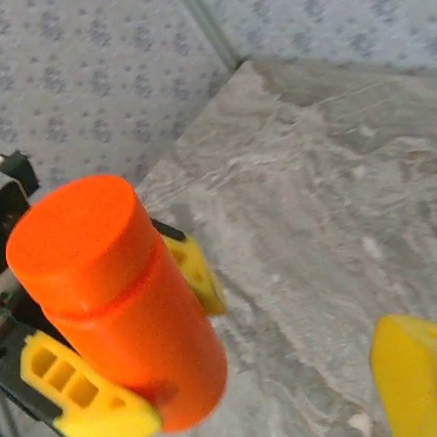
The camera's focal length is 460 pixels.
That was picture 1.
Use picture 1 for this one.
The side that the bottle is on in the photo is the left.
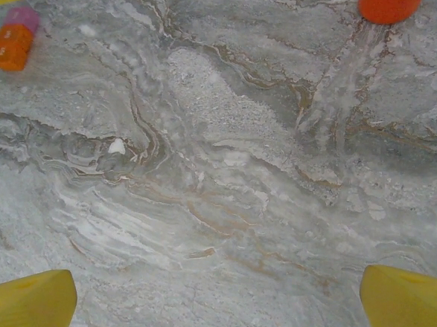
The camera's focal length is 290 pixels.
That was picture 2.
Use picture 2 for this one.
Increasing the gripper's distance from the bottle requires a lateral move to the left.
